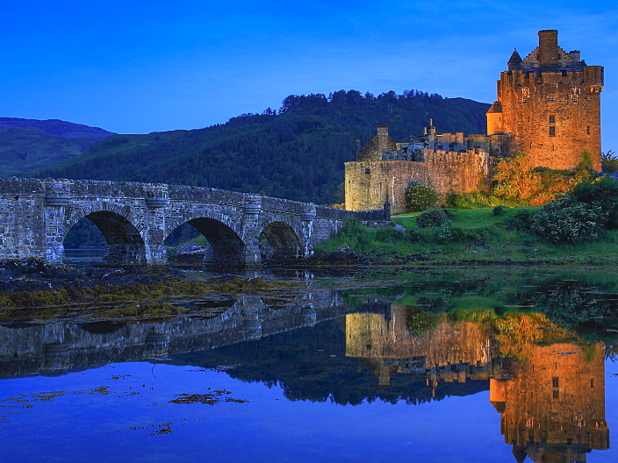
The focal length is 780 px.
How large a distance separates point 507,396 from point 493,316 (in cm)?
720

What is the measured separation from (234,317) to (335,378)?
643cm

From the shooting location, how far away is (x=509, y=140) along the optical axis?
2420 inches

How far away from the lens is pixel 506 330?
14078 mm

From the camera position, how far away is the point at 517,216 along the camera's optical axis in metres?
41.8

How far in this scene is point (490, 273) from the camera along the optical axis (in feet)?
101

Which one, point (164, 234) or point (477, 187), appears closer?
point (164, 234)

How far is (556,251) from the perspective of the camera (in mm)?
37490

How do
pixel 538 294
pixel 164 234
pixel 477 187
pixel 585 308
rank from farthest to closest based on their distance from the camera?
pixel 477 187 > pixel 164 234 > pixel 538 294 > pixel 585 308

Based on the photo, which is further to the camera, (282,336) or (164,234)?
(164,234)

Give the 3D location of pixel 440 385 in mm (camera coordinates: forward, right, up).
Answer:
(9749, 1632, -1915)

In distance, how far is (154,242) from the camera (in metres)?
27.8

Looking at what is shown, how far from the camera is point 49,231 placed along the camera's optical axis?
77.9ft

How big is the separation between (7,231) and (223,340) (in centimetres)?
1203

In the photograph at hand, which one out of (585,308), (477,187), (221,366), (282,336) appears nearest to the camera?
(221,366)

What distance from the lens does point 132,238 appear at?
28103mm

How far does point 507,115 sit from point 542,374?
54.9m

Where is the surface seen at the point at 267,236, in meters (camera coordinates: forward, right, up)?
(39.03, -2.07, -0.24)

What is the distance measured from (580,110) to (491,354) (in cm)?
5347

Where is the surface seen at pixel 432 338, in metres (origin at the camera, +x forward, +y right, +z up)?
(13.32, 2.10, -1.81)

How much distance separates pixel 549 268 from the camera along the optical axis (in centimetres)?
3341

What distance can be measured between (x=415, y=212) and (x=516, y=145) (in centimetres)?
1455

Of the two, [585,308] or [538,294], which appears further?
[538,294]
